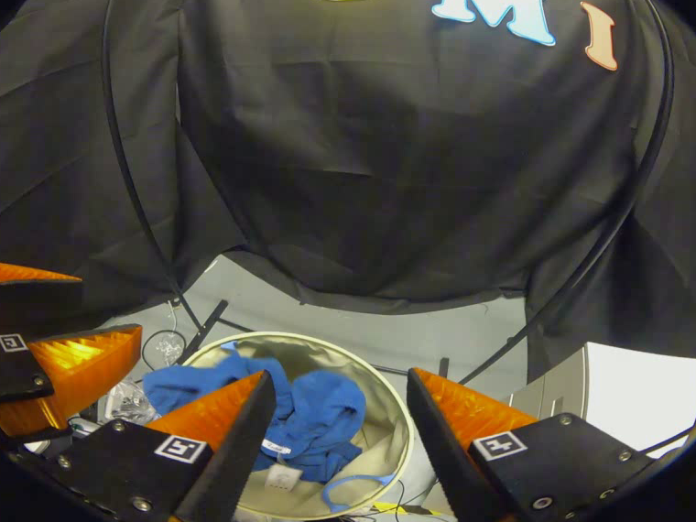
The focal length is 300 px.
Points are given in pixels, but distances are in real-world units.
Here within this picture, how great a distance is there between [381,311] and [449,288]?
27.3 centimetres

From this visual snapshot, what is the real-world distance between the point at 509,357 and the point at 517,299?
297 mm

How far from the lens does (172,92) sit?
2.100ft

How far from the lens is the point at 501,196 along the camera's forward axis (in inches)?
29.84

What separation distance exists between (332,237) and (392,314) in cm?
39.5

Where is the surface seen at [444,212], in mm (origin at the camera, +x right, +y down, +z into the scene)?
(285, -157, 819)

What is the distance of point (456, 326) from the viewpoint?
1014 millimetres

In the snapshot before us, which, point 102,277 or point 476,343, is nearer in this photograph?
point 102,277

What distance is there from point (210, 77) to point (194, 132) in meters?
0.199

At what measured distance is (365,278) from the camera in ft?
3.416

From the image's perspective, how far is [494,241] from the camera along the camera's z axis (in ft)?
2.893

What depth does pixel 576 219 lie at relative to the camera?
28.98 inches

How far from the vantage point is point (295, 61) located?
544mm

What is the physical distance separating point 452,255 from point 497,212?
0.735ft

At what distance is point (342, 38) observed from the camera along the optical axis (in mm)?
489

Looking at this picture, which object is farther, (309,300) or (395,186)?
(309,300)

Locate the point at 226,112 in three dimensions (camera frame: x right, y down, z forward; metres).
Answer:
(-0.328, -0.453, 0.650)

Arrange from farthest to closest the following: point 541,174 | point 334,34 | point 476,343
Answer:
point 476,343, point 541,174, point 334,34

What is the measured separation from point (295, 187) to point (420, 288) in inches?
24.03

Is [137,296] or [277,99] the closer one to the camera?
[277,99]

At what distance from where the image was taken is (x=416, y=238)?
0.895m

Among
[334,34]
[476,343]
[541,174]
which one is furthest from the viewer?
[476,343]

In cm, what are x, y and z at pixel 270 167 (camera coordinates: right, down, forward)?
(-21.7, -29.7, 76.5)
